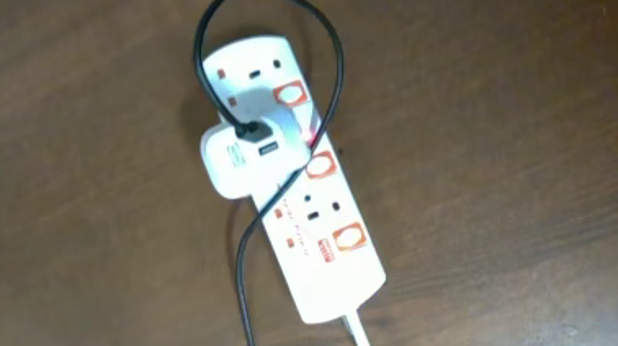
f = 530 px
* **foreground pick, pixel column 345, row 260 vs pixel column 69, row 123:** pixel column 345, row 260
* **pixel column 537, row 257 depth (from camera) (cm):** 37.7
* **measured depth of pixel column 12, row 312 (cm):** 42.4
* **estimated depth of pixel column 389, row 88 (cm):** 39.6
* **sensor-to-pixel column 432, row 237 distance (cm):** 38.6
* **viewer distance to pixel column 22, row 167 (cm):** 43.0
